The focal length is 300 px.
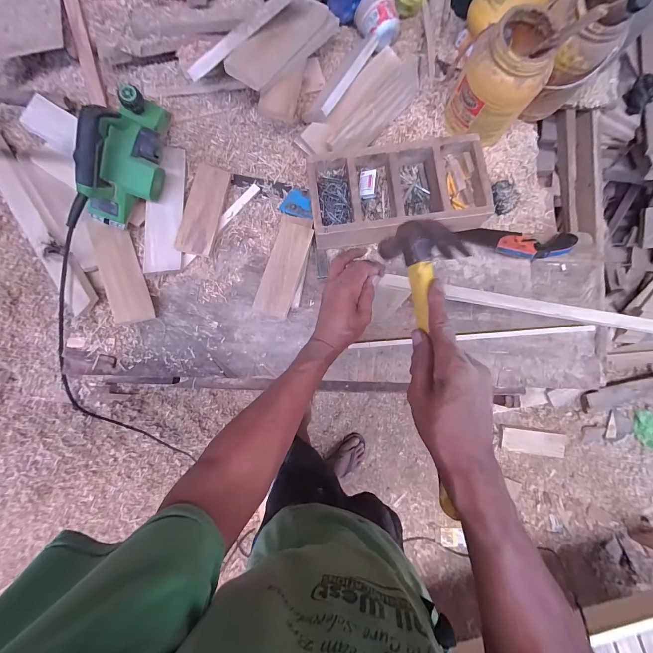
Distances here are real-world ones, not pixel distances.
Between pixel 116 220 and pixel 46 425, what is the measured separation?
23.10 inches

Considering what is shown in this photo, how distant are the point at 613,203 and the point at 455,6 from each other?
38.69 inches

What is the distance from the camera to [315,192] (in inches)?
24.59

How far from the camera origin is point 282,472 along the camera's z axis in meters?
0.757

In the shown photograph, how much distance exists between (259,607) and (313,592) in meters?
0.077

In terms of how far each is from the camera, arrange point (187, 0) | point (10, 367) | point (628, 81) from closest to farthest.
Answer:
point (187, 0) → point (10, 367) → point (628, 81)

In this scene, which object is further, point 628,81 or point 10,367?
point 628,81

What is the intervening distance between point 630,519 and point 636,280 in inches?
41.93

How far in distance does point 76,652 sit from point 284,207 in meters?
0.706

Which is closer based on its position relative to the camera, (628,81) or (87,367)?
(87,367)

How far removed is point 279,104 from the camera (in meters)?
0.597

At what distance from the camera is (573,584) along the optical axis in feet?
4.195

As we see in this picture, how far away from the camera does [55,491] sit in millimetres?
894

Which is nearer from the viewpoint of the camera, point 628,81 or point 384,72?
point 384,72

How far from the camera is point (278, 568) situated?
0.349 metres

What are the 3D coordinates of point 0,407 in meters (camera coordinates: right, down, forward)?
(-0.795, 0.197, 0.726)

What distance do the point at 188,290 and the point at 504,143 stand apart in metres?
0.840

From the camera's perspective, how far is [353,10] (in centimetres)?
68.0

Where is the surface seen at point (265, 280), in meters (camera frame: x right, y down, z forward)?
(-0.131, -0.099, 0.641)

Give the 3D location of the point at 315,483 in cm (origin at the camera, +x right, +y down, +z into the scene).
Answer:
(-2.7, 37.5, 71.1)

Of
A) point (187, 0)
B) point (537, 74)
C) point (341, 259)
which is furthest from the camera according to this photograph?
point (187, 0)

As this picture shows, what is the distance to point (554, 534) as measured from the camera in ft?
4.381

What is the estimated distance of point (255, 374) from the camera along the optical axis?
2.168 feet
